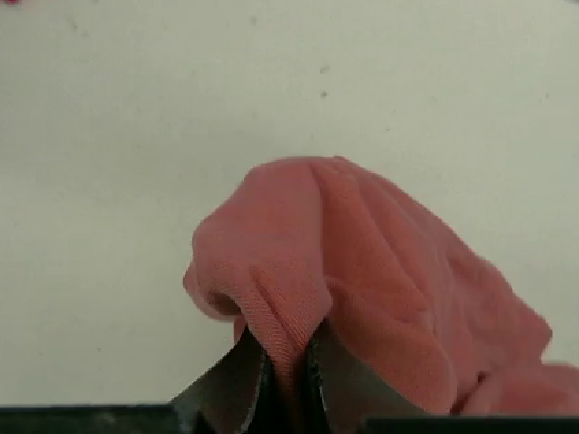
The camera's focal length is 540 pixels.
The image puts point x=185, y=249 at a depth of 48.5 cm.
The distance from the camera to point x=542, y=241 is 48.6 cm.
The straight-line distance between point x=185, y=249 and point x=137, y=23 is 24.1 cm.
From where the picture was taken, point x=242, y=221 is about 13.9 cm away.
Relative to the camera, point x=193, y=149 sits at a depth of 51.2 cm.
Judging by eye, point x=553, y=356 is 45.7 cm from the camera.
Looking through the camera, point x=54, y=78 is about 53.4 cm away.
